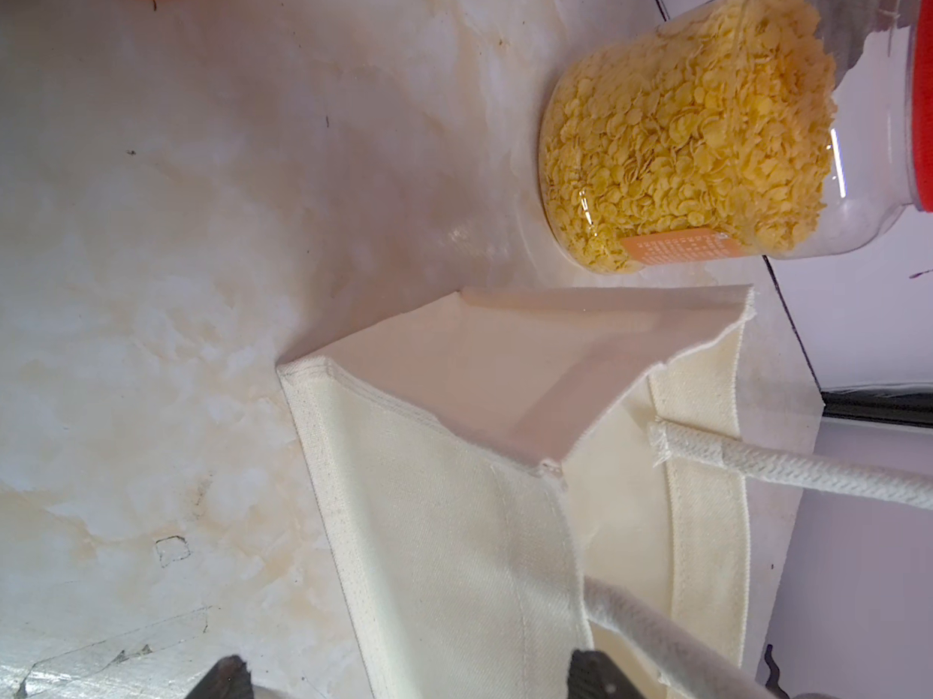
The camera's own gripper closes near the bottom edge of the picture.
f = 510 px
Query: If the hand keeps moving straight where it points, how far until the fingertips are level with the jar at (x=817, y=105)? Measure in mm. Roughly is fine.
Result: 197 mm
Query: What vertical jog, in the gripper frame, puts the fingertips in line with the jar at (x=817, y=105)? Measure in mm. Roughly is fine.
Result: Up: 99 mm
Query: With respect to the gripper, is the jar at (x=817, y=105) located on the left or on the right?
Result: Right
